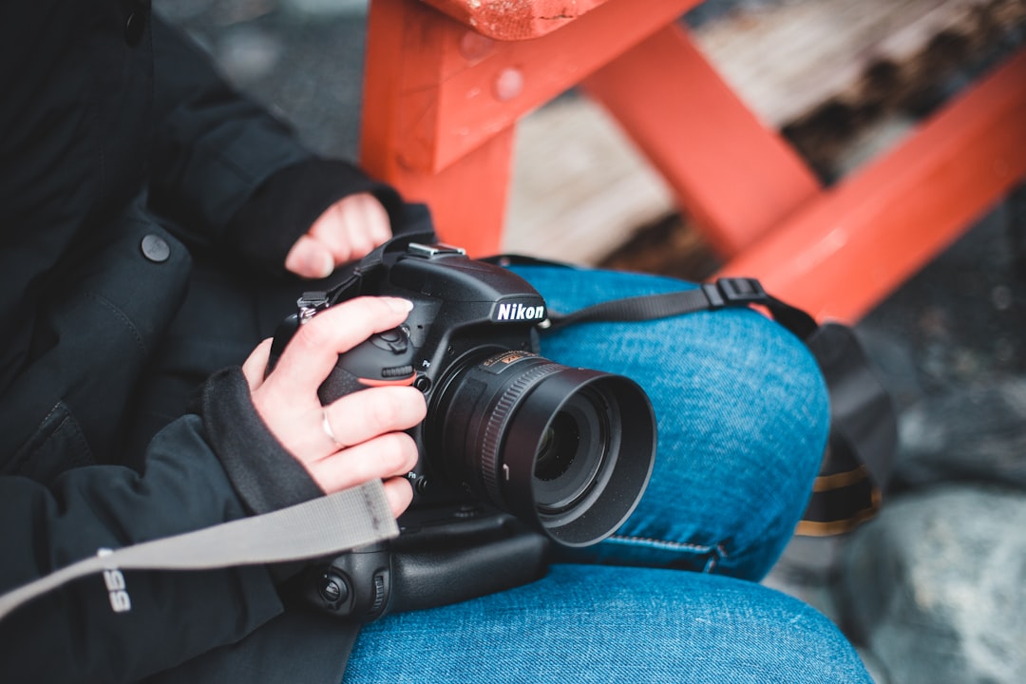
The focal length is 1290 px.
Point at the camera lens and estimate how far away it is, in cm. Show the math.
Location: (547, 441)
Edges: (438, 400), (648, 480)
Span in pixels = sqrt((648 - 438)^2 + (480 - 400)^2) = 225 px
True span: about 10.0 cm
Distance = focal length * true span / span in pixels = 1290 * 10.0 / 225 = 57.3 cm
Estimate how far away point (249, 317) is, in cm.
66.1
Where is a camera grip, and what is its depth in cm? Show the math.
Location: (466, 571)
Edges: (393, 588), (547, 553)
Span in pixels = sqrt((547 - 393)^2 + (588 - 553)^2) = 158 px
True span: about 7.3 cm
Distance = focal length * true span / span in pixels = 1290 * 7.3 / 158 = 59.6 cm
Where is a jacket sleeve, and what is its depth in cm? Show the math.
Location: (237, 161)
Edges: (153, 44), (309, 227)
Span in pixels = sqrt((309 - 153)^2 + (227 - 44)^2) = 240 px
True span: about 12.9 cm
Distance = focal length * true span / span in pixels = 1290 * 12.9 / 240 = 69.3 cm
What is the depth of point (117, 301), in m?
0.583
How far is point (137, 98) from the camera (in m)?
0.586
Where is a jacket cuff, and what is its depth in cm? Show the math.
Location: (299, 208)
Edges: (230, 239), (384, 183)
Span in pixels = sqrt((384 - 230)^2 + (239 - 183)^2) = 164 px
True span: about 8.5 cm
Distance = focal length * true span / span in pixels = 1290 * 8.5 / 164 = 66.9 cm
